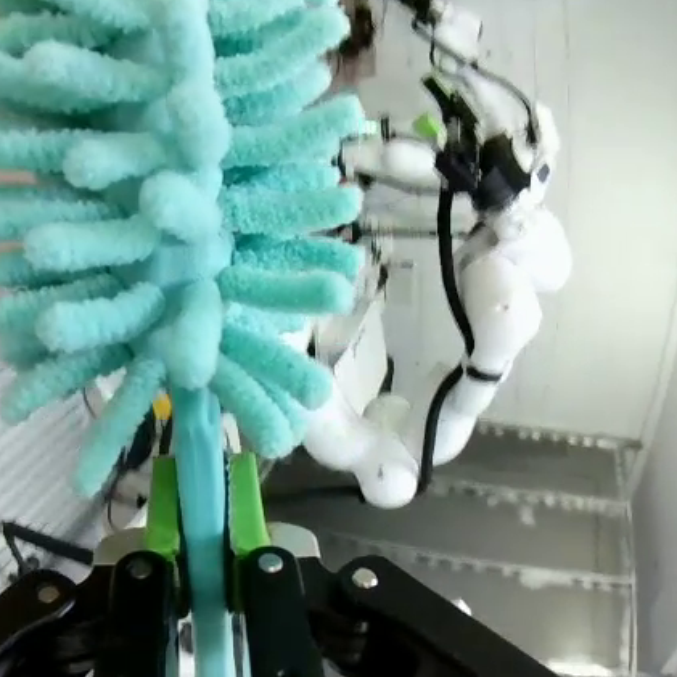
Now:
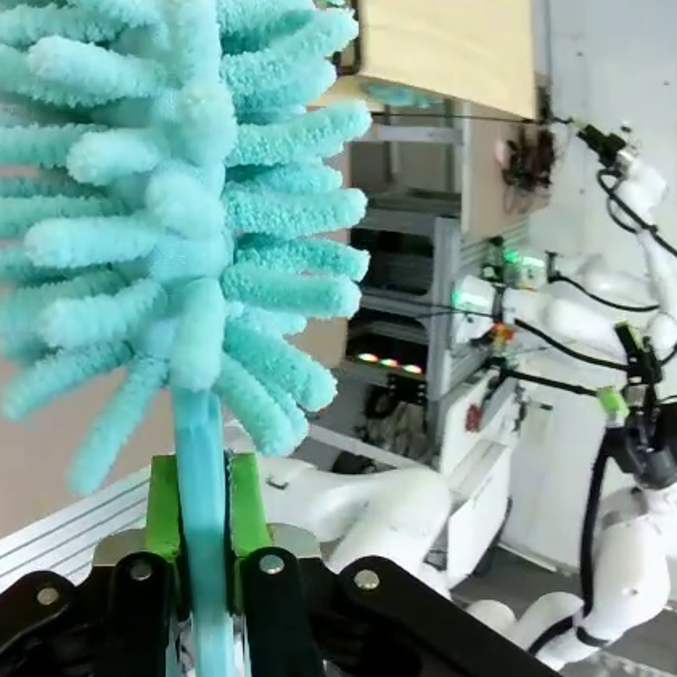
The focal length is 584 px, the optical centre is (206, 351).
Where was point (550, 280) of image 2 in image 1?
[386, 139]
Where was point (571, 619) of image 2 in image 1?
[460, 367]
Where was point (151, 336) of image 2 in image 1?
moved
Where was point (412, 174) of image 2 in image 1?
hidden
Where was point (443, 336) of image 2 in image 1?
hidden
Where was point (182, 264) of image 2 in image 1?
moved
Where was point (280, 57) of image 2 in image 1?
moved
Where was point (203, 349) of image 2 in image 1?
moved
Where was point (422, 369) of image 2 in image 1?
hidden
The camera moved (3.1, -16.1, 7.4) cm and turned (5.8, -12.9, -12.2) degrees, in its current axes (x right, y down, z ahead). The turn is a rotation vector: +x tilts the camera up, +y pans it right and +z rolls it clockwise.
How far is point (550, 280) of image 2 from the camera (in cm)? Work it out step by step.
In image 1: (386, 139)
Lens distortion: too large to triangulate
Depth ≈ 224.9 cm
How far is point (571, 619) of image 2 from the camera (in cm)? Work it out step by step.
In image 1: (460, 367)
Lens distortion: too large to triangulate
Depth ≈ 60.9 cm
